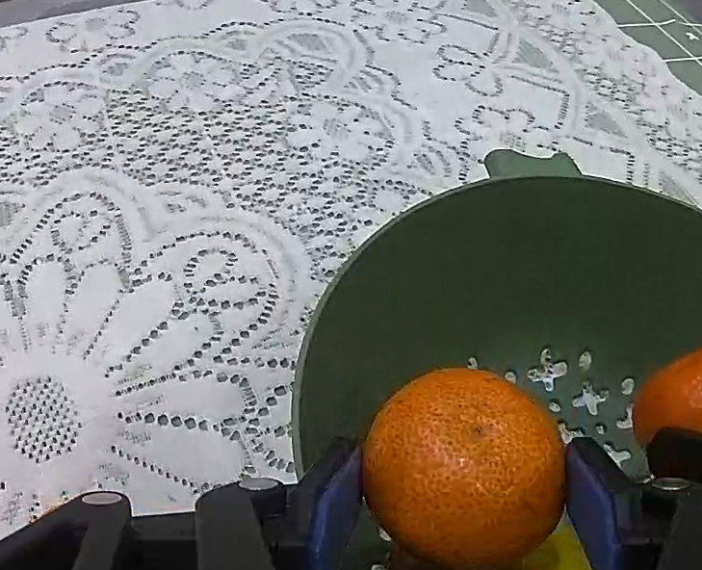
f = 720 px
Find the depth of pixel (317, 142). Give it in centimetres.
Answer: 36.0
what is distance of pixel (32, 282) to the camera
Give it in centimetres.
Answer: 28.3
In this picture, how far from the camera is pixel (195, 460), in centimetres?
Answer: 24.3
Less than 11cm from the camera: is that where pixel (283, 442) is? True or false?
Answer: False
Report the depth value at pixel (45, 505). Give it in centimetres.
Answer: 22.4
